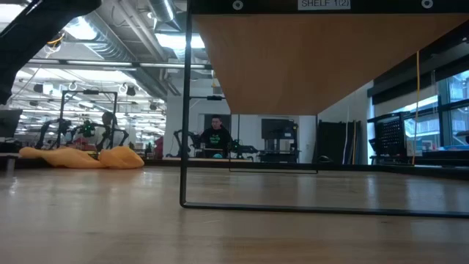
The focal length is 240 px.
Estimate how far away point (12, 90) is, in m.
0.419
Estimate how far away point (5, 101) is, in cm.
42.3
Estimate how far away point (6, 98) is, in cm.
42.2
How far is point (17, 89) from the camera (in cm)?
42.7
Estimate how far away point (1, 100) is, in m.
0.411
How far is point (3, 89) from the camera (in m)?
0.397
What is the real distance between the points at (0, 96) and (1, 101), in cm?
1.4
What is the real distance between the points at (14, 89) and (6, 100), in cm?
2.4
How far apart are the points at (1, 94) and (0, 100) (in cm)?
1.2
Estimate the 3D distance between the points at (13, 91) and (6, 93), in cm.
1.3
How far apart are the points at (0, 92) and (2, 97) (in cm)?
1.8
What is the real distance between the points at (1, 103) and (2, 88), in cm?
3.8
